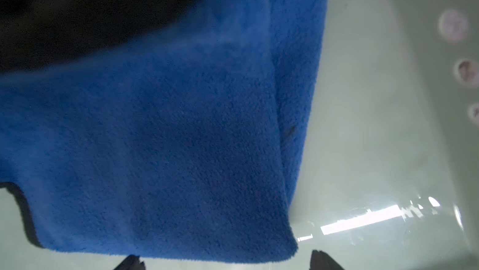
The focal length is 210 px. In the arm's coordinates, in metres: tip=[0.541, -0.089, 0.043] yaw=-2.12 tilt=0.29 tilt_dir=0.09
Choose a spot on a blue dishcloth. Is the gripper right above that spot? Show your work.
Blue dishcloth: pixel (159, 145)
Where the gripper would land: (228, 260)
Gap right in the picture ≈ -0.035 m
Gap up in the picture ≈ 0.047 m
Picture right, in the arm's axes = (cos(yaw), sin(yaw)) = (cos(-2.12), sin(-2.12)) = (-0.522, -0.853)
Picture up, in the arm's axes = (-sin(yaw), cos(yaw)) = (0.853, -0.522)
Move = gap right × picture right + gap up × picture up = -0.035 × (-0.522, -0.853) + 0.047 × (0.853, -0.522) = (0.058, 0.005) m
New position = tip + move = (0.541, -0.089) + (0.058, 0.005) = (0.599, -0.084) m
Distance to move = √(0.058² + 0.005²) = 0.058 m
Lined up (within 0.02 m)? 0.058 ≥ 0.02, so no
